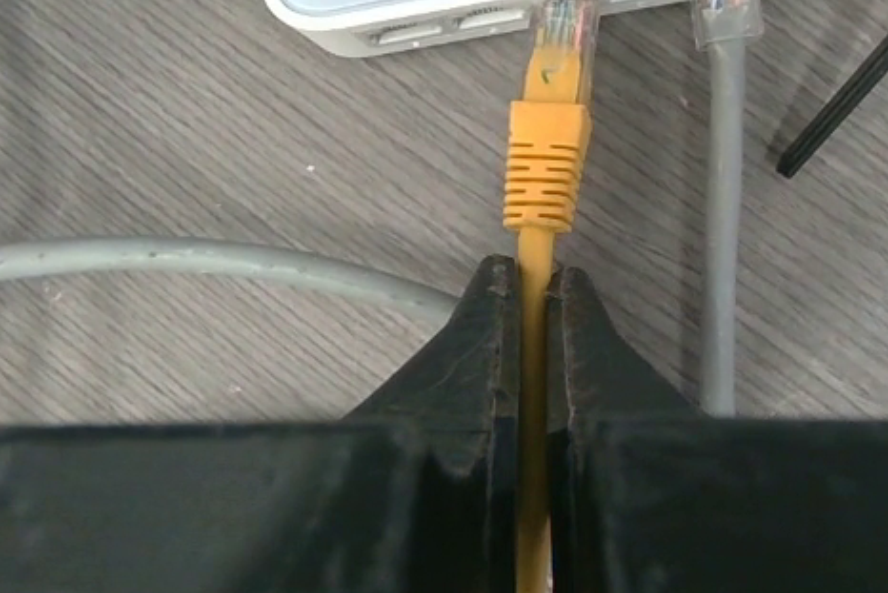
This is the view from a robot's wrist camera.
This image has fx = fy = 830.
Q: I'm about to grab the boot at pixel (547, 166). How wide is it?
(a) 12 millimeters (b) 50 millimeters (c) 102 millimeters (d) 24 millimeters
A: (a) 12 millimeters
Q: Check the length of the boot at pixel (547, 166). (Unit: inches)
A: 0.8 inches.
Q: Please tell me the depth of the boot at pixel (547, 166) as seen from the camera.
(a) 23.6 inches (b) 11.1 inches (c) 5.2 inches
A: (c) 5.2 inches
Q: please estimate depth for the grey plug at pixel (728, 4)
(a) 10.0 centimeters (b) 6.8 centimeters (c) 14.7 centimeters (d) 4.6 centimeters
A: (c) 14.7 centimeters
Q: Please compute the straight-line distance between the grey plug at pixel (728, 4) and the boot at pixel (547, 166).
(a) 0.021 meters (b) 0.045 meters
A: (b) 0.045 meters
